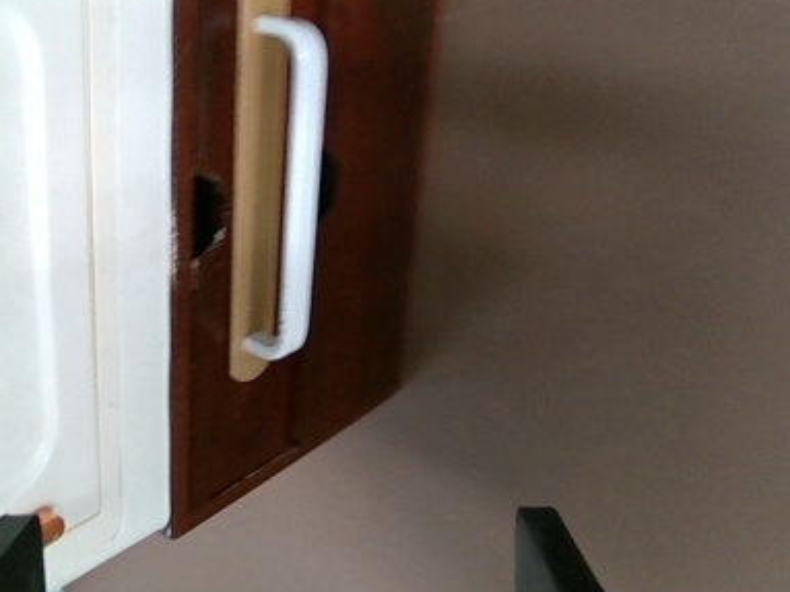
[request] Does the hand have to go higher or lower in its camera image to point at the handle at (298,186)? Use a full sentence.
[reply] Judging by the wrist camera, the tool tip reaches alignment with the handle at (298,186) by moving up.
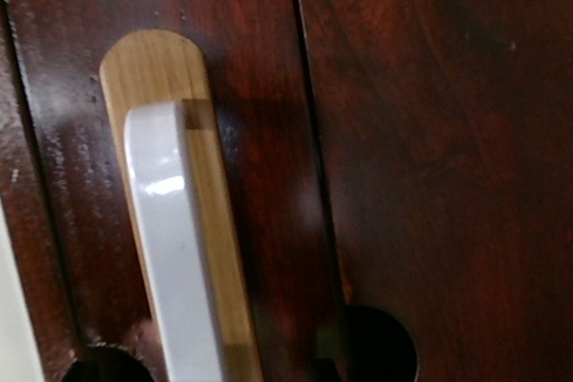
[request] Does the hand have to go higher or lower in its camera image to point at the tan wood strip? Use a full sentence.
[reply] Judging by the wrist camera, the tool tip reaches alignment with the tan wood strip by moving up.
